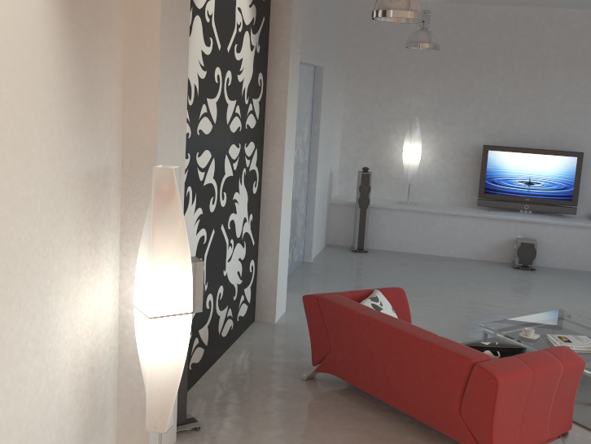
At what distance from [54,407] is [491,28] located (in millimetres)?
8391

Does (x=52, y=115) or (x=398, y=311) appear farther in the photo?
(x=398, y=311)

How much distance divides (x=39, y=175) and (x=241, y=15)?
289cm

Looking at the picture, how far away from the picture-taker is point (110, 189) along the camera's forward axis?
3777 mm

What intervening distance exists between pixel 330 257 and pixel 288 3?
4.09m

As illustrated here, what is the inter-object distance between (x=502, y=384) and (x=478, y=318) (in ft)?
11.1

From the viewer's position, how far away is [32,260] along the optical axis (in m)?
3.16

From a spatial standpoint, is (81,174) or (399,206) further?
(399,206)

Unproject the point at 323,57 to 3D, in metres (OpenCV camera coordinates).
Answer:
(0.35, -2.03, 8.85)

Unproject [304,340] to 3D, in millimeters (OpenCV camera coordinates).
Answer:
(78, 1046, 6423)

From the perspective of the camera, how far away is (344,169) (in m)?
10.8

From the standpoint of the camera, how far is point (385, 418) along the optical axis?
497cm

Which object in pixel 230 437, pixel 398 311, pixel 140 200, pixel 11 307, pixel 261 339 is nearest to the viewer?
pixel 11 307

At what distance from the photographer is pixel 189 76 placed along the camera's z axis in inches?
184

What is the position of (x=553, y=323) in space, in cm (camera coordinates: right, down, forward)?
(229, 89, 632)

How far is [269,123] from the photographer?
6521mm

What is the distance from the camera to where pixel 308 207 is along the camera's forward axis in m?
9.18

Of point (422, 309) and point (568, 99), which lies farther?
point (568, 99)

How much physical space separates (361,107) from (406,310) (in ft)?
17.9

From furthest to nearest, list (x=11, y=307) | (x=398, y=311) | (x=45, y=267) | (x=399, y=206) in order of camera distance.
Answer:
(x=399, y=206) > (x=398, y=311) > (x=45, y=267) > (x=11, y=307)

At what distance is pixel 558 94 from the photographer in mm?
9919

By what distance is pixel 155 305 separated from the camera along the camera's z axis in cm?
355

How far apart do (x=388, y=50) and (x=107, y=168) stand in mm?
7350
